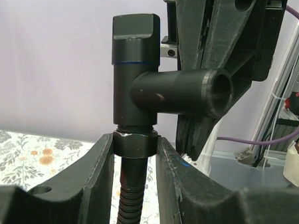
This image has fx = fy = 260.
fingers to the black angle valve at <142, 74> forward along the tool axis: 1.5 centimeters.
the black angle valve at <142, 74> offset left or right of the fingertips: Right: 0.3 centimeters.
fingertip-to-shower hose at <126, 221> lateral offset: Left: 0.5 centimeters.
